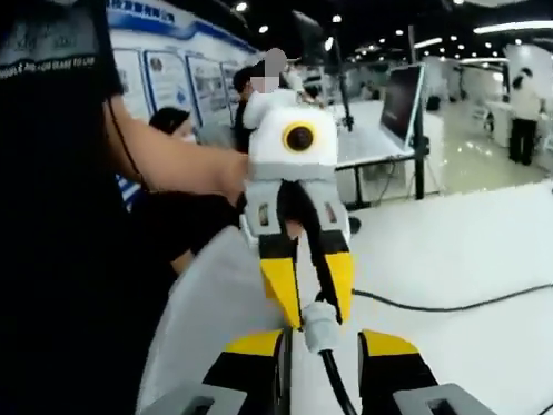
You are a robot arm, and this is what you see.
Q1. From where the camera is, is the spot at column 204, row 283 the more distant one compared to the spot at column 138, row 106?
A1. No

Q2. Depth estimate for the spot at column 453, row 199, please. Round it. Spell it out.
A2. Fifty-four centimetres

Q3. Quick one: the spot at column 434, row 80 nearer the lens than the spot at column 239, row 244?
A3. No

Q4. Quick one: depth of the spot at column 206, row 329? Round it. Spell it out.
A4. Twenty-nine centimetres

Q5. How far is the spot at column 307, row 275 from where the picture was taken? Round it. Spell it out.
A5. Forty-seven centimetres

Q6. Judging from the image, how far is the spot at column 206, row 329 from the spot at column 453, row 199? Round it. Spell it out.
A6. Sixty-nine centimetres

